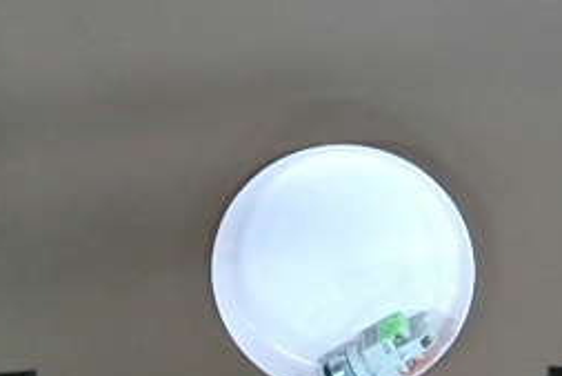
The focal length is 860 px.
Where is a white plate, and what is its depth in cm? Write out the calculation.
Location: (340, 236)
Edge pixels: (228, 213), (458, 329)
Apparent size = √((458 − 228)² + (329 − 213)²) = 258 px
True size ≈ 18.2 cm
Distance from the camera = focal length × true size / apparent size = 860 × 18.2 / 258 = 60.7 cm
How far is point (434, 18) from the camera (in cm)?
59.6
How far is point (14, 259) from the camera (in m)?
0.625
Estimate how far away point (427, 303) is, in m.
0.614
